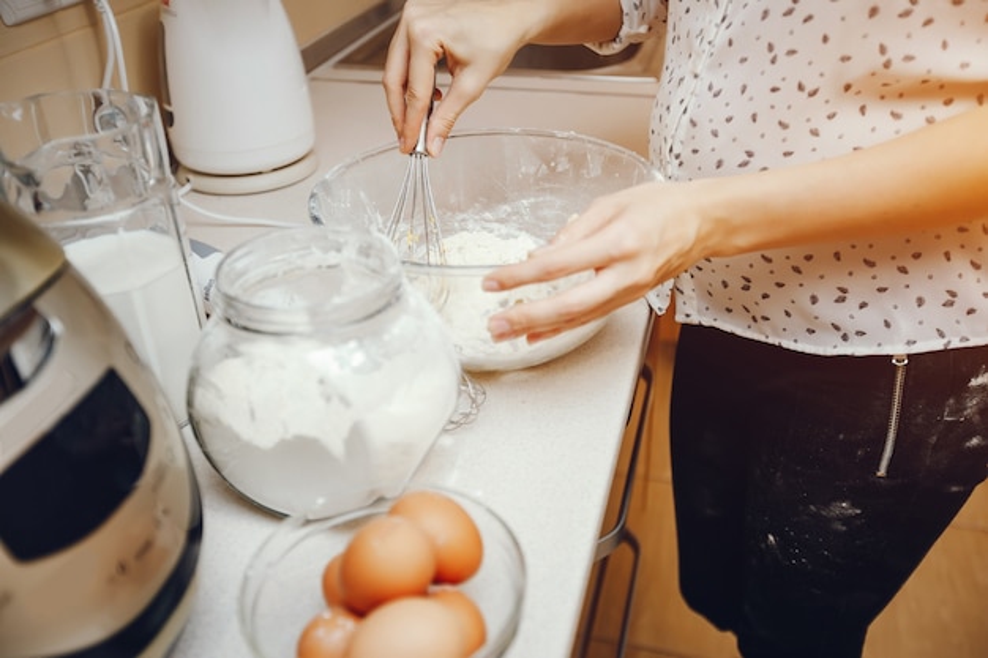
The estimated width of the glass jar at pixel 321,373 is 15.5 cm.
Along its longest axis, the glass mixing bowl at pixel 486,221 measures 26.6 cm.
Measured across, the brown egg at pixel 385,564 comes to 4.0 cm.
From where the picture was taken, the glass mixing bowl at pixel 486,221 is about 107.6 cm away.
